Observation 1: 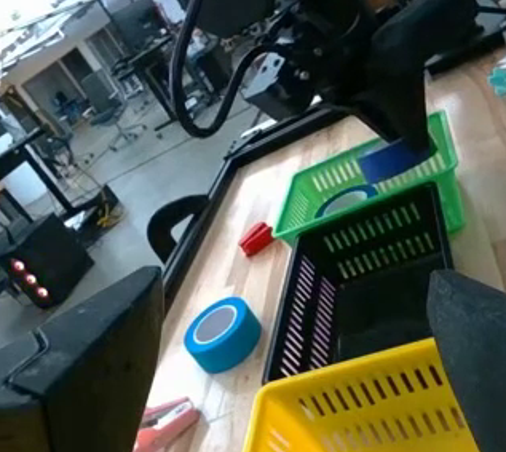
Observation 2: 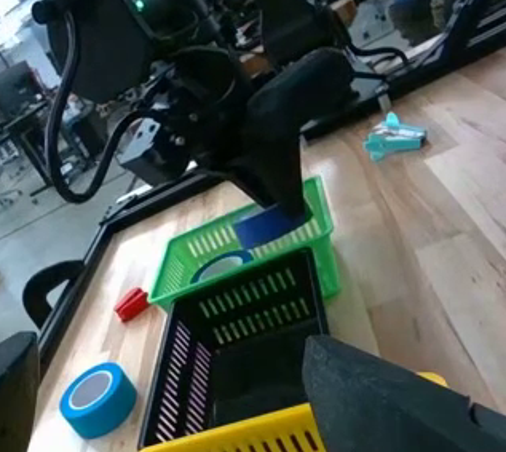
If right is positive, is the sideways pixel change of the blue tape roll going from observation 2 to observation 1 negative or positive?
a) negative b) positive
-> b)
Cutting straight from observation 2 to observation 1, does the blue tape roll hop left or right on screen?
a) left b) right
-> b)
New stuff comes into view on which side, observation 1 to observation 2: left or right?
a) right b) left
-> a)
